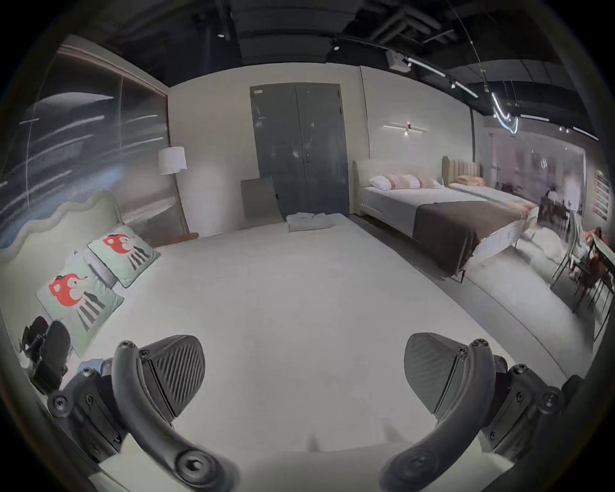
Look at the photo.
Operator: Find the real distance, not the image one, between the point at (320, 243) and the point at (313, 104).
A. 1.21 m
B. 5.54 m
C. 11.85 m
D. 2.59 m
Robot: D.
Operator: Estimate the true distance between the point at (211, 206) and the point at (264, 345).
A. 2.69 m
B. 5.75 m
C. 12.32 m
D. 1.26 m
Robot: A.
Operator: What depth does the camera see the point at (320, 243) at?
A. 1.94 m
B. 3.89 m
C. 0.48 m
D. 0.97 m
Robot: D.
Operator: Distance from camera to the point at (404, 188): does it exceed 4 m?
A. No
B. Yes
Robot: A.
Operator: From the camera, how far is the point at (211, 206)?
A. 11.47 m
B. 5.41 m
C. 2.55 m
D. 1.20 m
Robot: C.
